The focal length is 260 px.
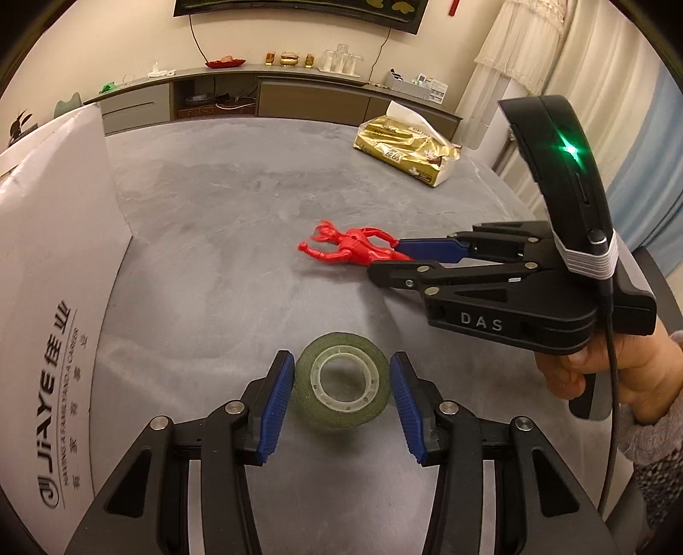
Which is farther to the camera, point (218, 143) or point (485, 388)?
point (218, 143)

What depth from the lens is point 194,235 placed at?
183 mm

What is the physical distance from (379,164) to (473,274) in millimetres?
264

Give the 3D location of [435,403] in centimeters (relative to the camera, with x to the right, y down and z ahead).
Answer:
(3.2, 3.9, 8.0)

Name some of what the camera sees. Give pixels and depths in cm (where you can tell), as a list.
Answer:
- white cardboard box [56, 299]
- gold tissue pack [406, 150]: 31.7 cm
- green tape roll [342, 412]: 10.9 cm

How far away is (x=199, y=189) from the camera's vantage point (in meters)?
0.221

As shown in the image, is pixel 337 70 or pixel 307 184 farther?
pixel 337 70

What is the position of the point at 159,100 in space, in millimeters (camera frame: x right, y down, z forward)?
(-964, -1000, 859)

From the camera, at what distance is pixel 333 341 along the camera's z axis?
130 millimetres

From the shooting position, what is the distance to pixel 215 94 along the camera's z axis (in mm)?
1133

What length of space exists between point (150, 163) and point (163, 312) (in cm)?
23.8

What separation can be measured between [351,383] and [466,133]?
1751mm

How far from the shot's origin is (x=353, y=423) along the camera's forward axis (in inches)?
4.31

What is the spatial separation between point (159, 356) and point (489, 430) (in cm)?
16.6

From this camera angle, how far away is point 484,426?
70 mm

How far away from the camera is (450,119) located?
1.232 metres

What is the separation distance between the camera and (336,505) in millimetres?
99

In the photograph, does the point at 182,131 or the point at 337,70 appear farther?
the point at 337,70
